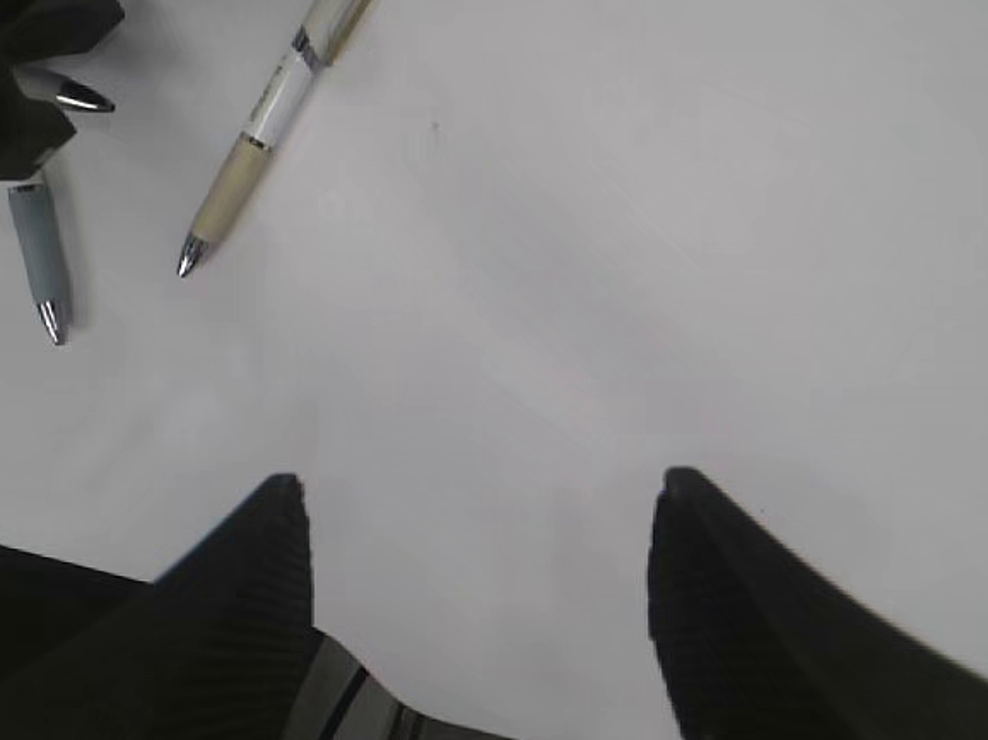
### What is the depth gap between the gripper fingertips and the blue-grey pen at x=28, y=197, along the approach direction only in meters? A rough figure will do.
0.18 meters

### Left/right offset of the blue-grey pen at x=28, y=197 with respect to the end effector in meters? A rough figure will do.
left by 0.15 meters

